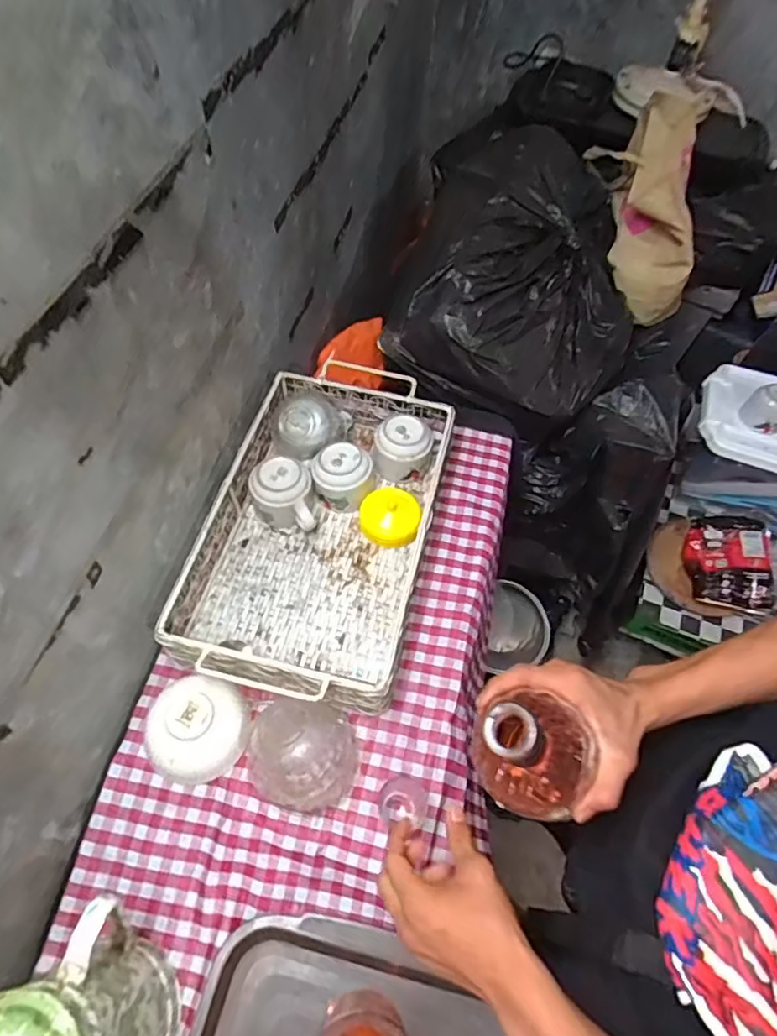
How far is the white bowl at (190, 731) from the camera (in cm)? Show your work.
Opposite edges: (195, 674), (195, 787)
True size ≈ 11.7 cm
Apparent size = 787 − 674 = 113 px
Focal length ≈ 580 px
Distance from the camera = focal length × true size ÷ apparent size = 580 × 11.7 ÷ 113 = 60.1 cm
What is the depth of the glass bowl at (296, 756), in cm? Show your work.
Opposite edges: (302, 700), (302, 813)
True size ≈ 11.5 cm
Apparent size = 813 − 700 = 113 px
Distance from the camera = focal length × true size ÷ apparent size = 580 × 11.5 ÷ 113 = 59.0 cm
